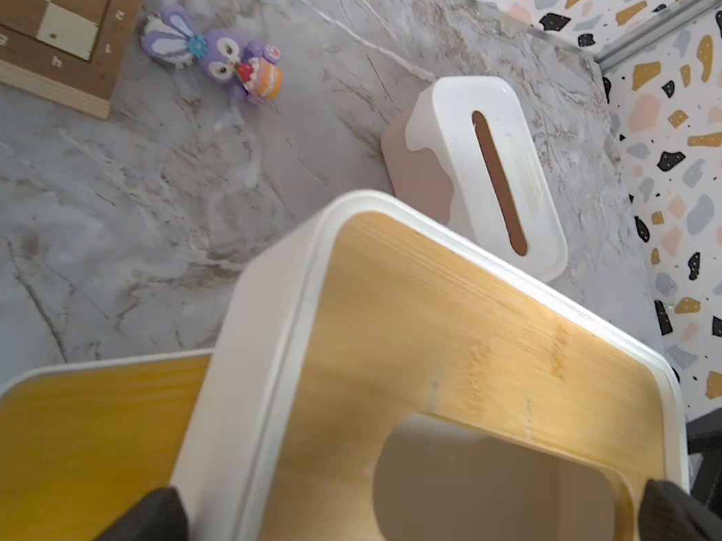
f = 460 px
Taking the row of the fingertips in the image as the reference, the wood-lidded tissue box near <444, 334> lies above it.
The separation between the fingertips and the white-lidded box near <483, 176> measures 13 inches.
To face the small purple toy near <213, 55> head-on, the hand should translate 6 inches left and 2 inches up.
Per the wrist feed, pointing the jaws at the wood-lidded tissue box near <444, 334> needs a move up.
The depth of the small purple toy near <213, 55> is 13 inches.
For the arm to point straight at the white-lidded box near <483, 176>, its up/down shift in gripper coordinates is 2 inches down.
